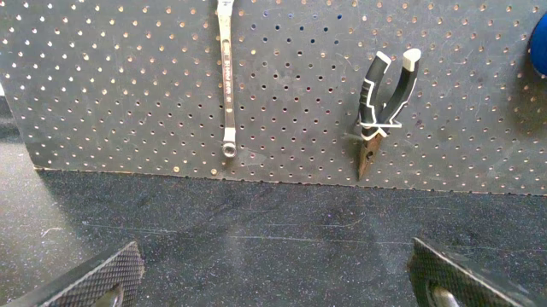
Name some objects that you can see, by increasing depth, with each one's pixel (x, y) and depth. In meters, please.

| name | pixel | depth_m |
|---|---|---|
| black and white pliers | [375, 118] | 0.304 |
| silver combination wrench | [229, 112] | 0.334 |

